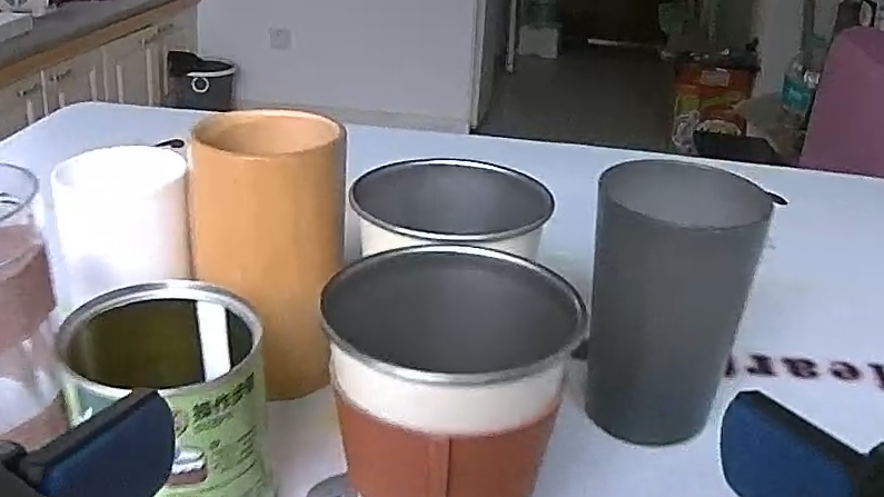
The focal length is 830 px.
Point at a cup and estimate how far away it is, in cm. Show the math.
Position in the image: (452, 344)
Opposite edges: (341, 432), (560, 395)
Span in pixels = √((560 - 341)² + (432 - 395)²) = 222 px
True span ≈ 6.9 cm
Distance = focal length · true span / span in pixels = 830 · 6.9 / 222 = 25.8 cm
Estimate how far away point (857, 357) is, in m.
0.42
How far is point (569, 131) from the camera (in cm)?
315.0
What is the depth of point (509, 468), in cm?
24.6
